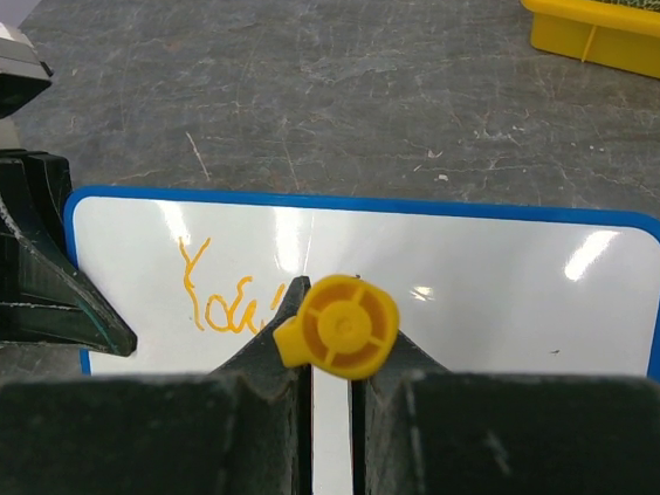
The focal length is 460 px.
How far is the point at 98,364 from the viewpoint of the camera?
27.7 cm

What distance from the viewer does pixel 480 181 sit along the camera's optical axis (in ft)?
1.187

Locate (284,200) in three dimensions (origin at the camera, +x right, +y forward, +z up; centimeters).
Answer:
(-2.2, 22.1, 2.3)

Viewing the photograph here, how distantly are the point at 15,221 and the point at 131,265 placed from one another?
6.1cm

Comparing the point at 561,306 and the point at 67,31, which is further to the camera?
the point at 67,31

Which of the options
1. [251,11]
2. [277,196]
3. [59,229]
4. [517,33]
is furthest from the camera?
[251,11]

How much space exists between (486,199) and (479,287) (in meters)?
0.172

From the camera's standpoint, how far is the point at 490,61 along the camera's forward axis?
1.340ft

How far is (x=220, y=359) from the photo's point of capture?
0.251 m

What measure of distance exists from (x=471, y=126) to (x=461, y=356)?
239 mm

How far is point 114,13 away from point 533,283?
602 millimetres

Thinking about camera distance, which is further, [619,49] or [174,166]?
[174,166]

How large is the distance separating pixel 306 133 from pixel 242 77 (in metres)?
0.109

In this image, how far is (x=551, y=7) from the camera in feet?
1.129

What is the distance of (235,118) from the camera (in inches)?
17.61

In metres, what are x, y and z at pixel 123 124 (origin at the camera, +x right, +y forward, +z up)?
(-0.217, 0.479, 0.129)

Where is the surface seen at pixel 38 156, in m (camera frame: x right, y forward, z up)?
(-0.171, 0.267, 0.053)

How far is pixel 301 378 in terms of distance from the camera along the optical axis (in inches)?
3.25

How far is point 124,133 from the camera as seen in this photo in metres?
0.473

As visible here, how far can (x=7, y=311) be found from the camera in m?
0.257

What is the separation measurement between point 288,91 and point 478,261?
313mm

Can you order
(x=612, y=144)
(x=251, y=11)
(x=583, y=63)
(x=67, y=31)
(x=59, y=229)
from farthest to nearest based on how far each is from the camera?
(x=67, y=31) > (x=251, y=11) > (x=583, y=63) > (x=612, y=144) > (x=59, y=229)
